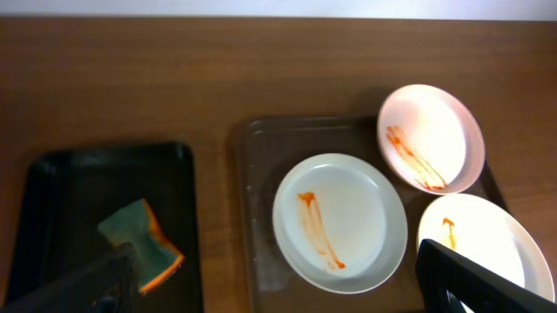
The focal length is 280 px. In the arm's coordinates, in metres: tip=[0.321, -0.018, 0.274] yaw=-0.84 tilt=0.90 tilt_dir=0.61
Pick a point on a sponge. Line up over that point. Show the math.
Sponge: at (130, 226)
Going straight down, the gripper lands at: (243, 280)
Error right in the image ≈ -0.135 m
Error up in the image ≈ 0.055 m
Image right, in the arm's axes = (cos(yaw), sin(yaw)) = (cos(-0.84), sin(-0.84)) = (0.667, -0.745)
Image up, in the arm's axes = (-sin(yaw), cos(yaw)) = (0.745, 0.667)
Move = error right × image right + error up × image up = -0.135 × (0.667, -0.745) + 0.055 × (0.745, 0.667) = (-0.049, 0.137) m
New position = tip + move = (0.321, -0.018) + (-0.049, 0.137) = (0.272, 0.119) m
Length of the move = √((-0.049)² + 0.137²) = 0.145 m
Lined up before the move (within 0.02 m)? 0.145 ≥ 0.02, so no
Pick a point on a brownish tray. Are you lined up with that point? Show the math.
Brownish tray: at (281, 140)
Going straight down, the gripper lands at: (243, 280)
Error right in the image ≈ 0.047 m
Error up in the image ≈ 0.201 m
Image right, in the arm's axes = (cos(yaw), sin(yaw)) = (cos(-0.84), sin(-0.84)) = (0.667, -0.745)
Image up, in the arm's axes = (-sin(yaw), cos(yaw)) = (0.745, 0.667)
Move = error right × image right + error up × image up = 0.047 × (0.667, -0.745) + 0.201 × (0.745, 0.667) = (0.181, 0.099) m
New position = tip + move = (0.321, -0.018) + (0.181, 0.099) = (0.502, 0.081) m
Length of the move = √(0.181² + 0.099²) = 0.206 m
Lined up (within 0.02 m)? 0.206 ≥ 0.02, so no
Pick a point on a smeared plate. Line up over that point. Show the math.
Smeared plate: at (341, 238)
Going straight down, the gripper lands at: (243, 280)
Error right in the image ≈ 0.132 m
Error up in the image ≈ 0.055 m
Image right, in the arm's axes = (cos(yaw), sin(yaw)) = (cos(-0.84), sin(-0.84)) = (0.667, -0.745)
Image up, in the arm's axes = (-sin(yaw), cos(yaw)) = (0.745, 0.667)
Move = error right × image right + error up × image up = 0.132 × (0.667, -0.745) + 0.055 × (0.745, 0.667) = (0.129, -0.062) m
New position = tip + move = (0.321, -0.018) + (0.129, -0.062) = (0.450, -0.080) m
Length of the move = √(0.129² + (-0.062)²) = 0.143 m
Lined up before the move (within 0.02 m)? 0.143 ≥ 0.02, so no
